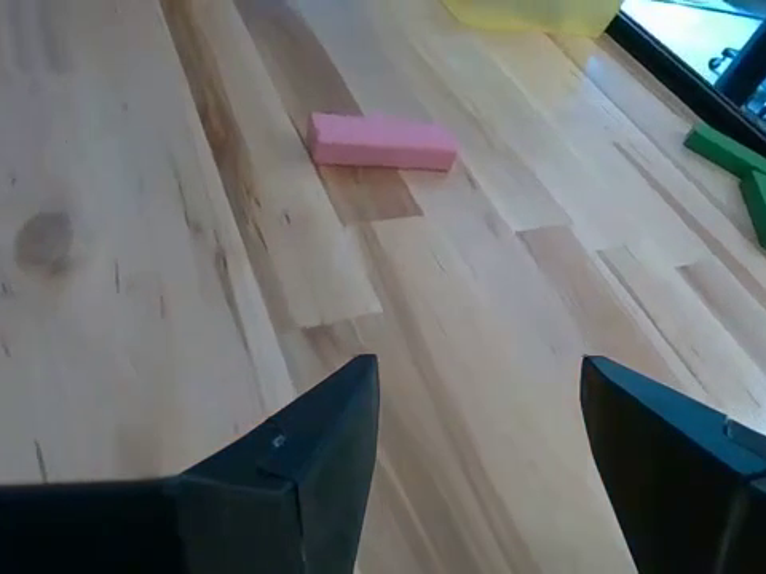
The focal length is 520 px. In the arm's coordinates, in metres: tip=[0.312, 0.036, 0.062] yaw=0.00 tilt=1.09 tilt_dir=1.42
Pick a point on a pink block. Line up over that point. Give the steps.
Pink block: at (383, 141)
Where the gripper would land: (405, 500)
Gap right in the image ≈ -0.024 m
Gap up in the image ≈ 0.169 m
Image right, in the arm's axes = (cos(yaw), sin(yaw)) = (cos(0.00), sin(0.00)) = (1.000, 0.000)
Image up, in the arm's axes = (-sin(yaw), cos(yaw)) = (0.000, 1.000)
Move = gap right * image right + gap up * image up = -0.024 * (1.000, 0.000) + 0.169 * (0.000, 1.000) = (-0.024, 0.169) m
Goal = tip + move = (0.312, 0.036) + (-0.024, 0.169) = (0.288, 0.205) m
Distance to move = sqrt((-0.024)^2 + 0.169^2) = 0.171 m
Lined up to begin with (within 0.02 m)? 0.171 >= 0.02, so no
